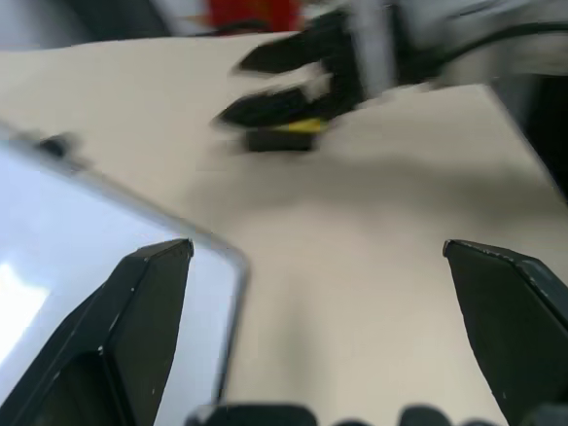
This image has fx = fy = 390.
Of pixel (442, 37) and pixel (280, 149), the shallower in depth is pixel (442, 37).
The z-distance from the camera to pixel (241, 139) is 0.340 meters.
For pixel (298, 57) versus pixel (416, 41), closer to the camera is pixel (416, 41).
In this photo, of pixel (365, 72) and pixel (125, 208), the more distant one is pixel (365, 72).
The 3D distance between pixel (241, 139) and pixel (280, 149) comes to 0.037 meters.
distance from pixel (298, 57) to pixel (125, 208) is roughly 0.169 meters
